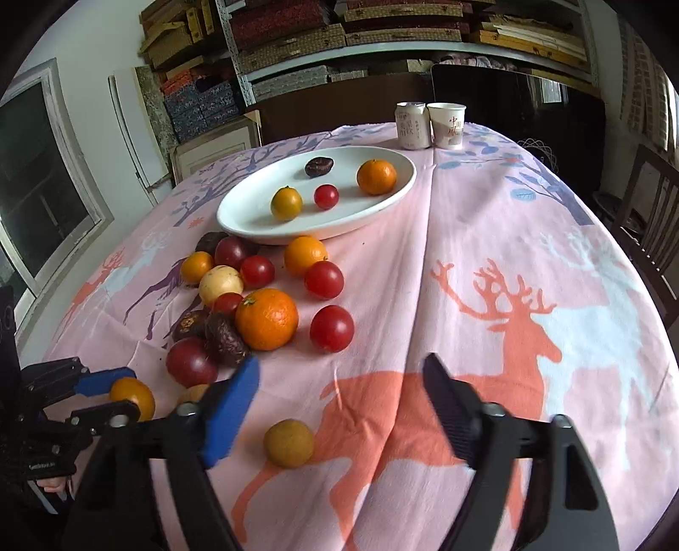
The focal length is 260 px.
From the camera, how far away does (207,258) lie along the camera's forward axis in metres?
0.249

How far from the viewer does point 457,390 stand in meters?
0.087

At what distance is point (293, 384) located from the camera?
0.160 m

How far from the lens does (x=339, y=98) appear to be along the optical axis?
3.249ft

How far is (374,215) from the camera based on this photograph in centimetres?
23.9

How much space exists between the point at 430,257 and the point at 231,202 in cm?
27.1

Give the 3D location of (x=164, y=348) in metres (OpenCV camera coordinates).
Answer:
(-0.169, 0.057, 0.204)

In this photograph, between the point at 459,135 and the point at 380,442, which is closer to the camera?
the point at 380,442

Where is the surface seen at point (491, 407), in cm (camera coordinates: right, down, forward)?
(5.4, 4.2, 7.5)

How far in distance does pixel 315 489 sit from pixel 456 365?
0.361 feet

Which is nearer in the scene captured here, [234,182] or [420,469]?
[420,469]

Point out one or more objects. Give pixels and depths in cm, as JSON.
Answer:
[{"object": "deer-print cloth", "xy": [530, 296], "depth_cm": 16.5}, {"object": "paper cup", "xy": [447, 125], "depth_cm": 36.8}, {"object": "white oval plate", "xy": [238, 211], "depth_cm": 32.4}, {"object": "can", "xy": [410, 125], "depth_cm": 39.1}, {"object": "small tan fruit", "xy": [288, 443], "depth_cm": 11.4}]

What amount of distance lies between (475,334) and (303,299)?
0.441 ft

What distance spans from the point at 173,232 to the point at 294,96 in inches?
41.53

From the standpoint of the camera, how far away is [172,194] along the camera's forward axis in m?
0.565

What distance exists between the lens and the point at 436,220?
0.250 metres

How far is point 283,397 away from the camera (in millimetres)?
155

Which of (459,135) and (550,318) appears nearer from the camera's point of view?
(550,318)
